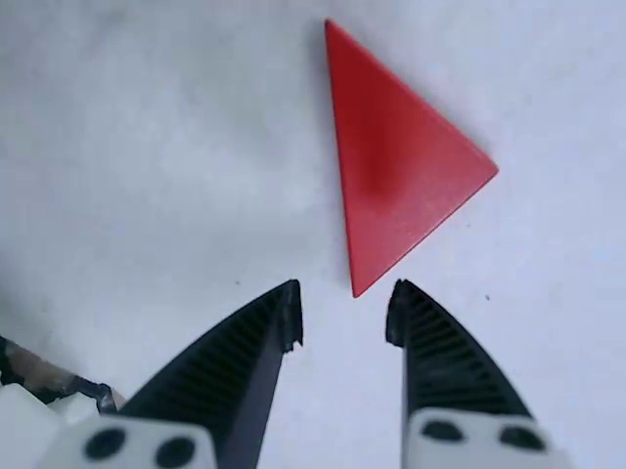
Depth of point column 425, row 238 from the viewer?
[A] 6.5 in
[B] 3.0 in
[A] 6.5 in

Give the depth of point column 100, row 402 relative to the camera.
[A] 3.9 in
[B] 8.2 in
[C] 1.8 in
[B] 8.2 in

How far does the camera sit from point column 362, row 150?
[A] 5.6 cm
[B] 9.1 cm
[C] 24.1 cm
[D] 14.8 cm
[D] 14.8 cm

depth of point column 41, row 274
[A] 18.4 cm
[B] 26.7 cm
[A] 18.4 cm

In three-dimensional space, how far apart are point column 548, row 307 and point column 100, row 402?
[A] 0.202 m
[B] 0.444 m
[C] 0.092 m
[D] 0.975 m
[A] 0.202 m

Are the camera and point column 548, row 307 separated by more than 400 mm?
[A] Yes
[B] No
[B] No

